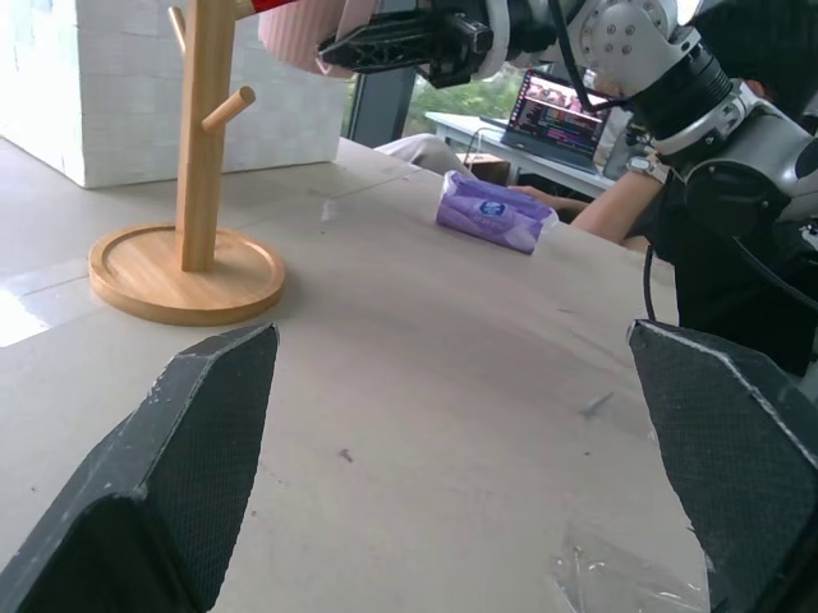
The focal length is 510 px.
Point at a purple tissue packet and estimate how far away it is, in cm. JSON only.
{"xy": [490, 211], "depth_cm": 56.3}
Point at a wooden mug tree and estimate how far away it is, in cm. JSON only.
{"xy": [188, 271], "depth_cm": 33.8}
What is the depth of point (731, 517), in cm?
6.8
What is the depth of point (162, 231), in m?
0.374
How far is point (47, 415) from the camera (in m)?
0.227
